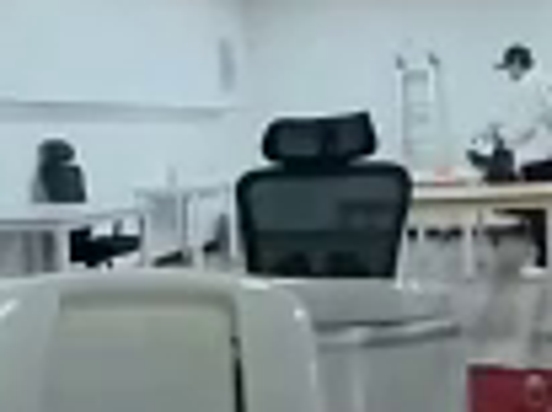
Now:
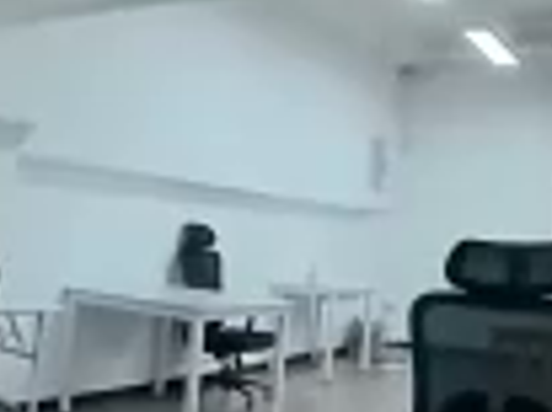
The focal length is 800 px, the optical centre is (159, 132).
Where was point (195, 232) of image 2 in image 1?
[53, 149]
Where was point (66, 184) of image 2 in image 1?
out of view
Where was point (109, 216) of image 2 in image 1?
out of view
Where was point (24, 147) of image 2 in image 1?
out of view
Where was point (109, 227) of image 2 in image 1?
out of view
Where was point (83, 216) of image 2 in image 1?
out of view
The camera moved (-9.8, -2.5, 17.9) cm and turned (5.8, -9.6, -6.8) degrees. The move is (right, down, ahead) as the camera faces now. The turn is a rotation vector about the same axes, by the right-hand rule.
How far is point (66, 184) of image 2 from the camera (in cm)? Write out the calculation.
Match in image 1: out of view, so can't triangulate
Depth: about 429.7 cm
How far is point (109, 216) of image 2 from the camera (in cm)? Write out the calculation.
Match in image 1: out of view, so can't triangulate
Depth: about 454.8 cm
